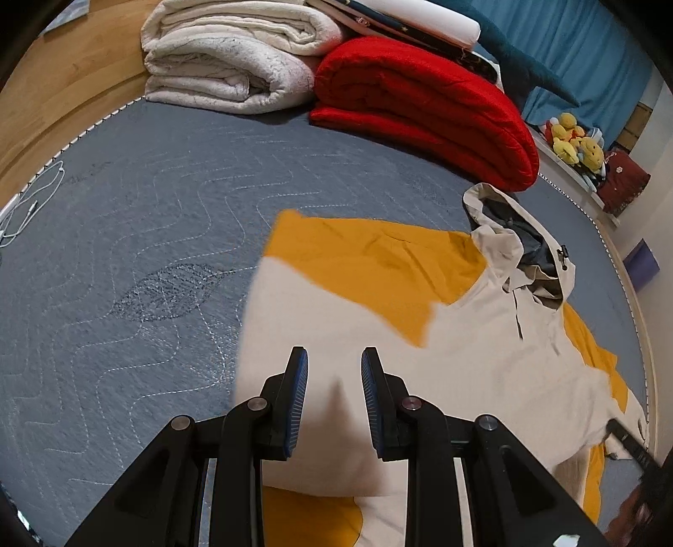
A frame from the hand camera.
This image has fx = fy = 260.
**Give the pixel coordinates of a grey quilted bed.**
147,236

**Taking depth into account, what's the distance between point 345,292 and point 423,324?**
8.9 centimetres

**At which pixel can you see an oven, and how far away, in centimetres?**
I can't tell, because I don't see any oven.

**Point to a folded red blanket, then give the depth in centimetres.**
425,110, 41.8 centimetres

